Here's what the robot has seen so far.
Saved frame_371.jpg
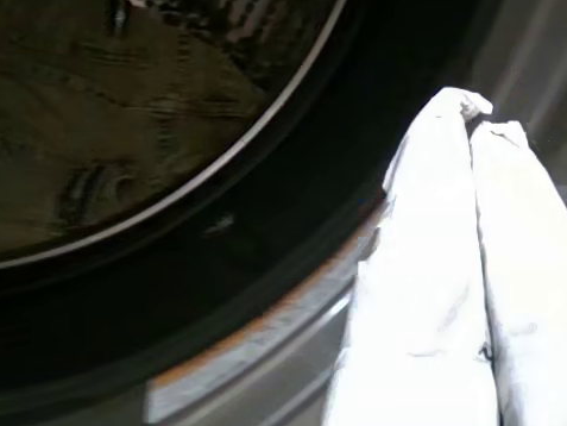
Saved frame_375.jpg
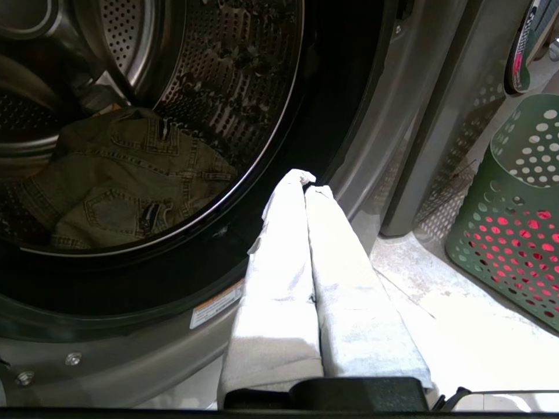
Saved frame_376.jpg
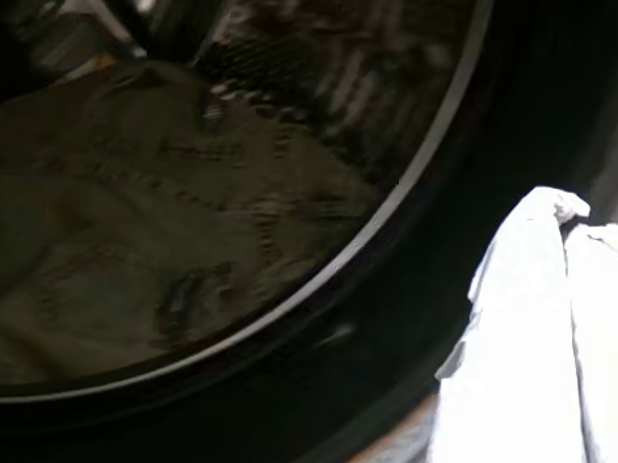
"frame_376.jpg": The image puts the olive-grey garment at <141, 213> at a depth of 579 millimetres.
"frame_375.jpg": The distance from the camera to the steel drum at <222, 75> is 667 millimetres.
